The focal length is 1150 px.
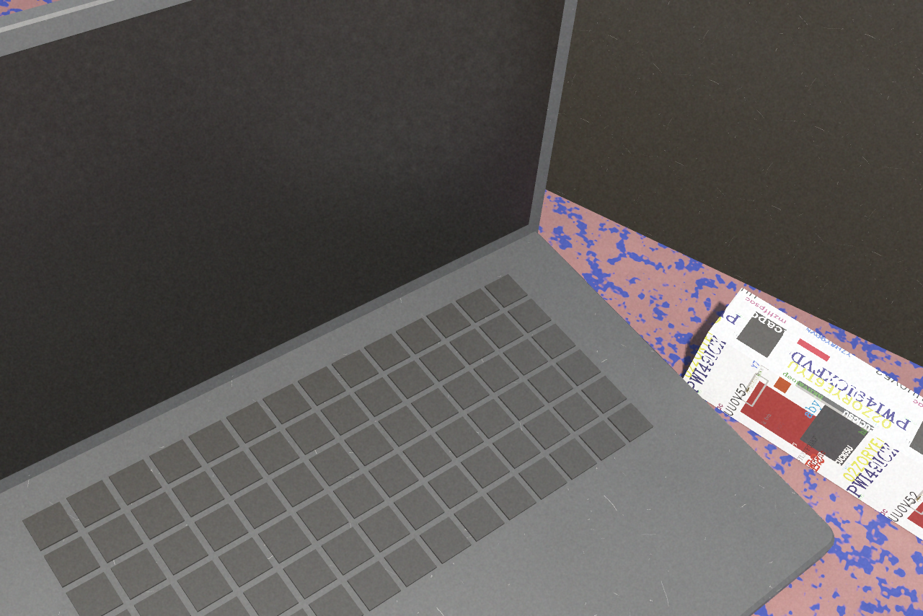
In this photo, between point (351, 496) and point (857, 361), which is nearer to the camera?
point (351, 496)

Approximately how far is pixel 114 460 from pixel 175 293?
8.1 cm

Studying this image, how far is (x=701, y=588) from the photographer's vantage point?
50.0 centimetres

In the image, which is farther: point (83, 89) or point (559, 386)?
point (559, 386)

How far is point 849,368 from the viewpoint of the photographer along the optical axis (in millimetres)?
552

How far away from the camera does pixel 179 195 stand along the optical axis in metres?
0.438

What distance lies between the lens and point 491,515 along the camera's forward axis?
50.4 cm

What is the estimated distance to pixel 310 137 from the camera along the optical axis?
0.466 meters

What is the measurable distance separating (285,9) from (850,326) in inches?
27.16

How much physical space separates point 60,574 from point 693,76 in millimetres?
611

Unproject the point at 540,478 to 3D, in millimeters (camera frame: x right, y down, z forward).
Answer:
(36, 78, 521)

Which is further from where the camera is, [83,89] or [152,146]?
[152,146]

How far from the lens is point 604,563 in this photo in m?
0.500

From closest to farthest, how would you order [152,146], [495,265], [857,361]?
[152,146] → [857,361] → [495,265]

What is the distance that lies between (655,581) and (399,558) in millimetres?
113

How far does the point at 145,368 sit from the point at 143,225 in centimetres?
7.6

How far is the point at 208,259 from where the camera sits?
469mm

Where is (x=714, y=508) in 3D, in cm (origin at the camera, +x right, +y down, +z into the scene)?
(11.7, 9.3, 52.8)

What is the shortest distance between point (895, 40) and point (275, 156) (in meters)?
0.512

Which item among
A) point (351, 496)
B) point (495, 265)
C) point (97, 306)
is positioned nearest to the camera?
point (97, 306)

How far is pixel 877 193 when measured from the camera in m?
0.873

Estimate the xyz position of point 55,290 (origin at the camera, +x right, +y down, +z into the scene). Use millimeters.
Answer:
(-151, -7, 426)

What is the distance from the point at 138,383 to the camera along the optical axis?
487 millimetres
